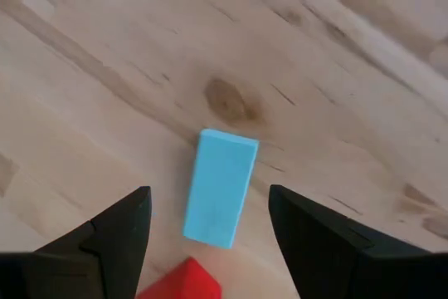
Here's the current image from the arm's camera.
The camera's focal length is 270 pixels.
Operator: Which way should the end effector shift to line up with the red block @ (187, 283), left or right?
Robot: left
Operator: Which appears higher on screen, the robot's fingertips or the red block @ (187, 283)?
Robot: the robot's fingertips
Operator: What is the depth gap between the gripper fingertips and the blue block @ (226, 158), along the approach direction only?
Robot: about 33 mm
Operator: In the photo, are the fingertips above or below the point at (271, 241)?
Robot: above
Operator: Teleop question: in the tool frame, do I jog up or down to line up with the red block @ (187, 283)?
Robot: down
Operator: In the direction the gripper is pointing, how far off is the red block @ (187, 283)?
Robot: about 19 mm
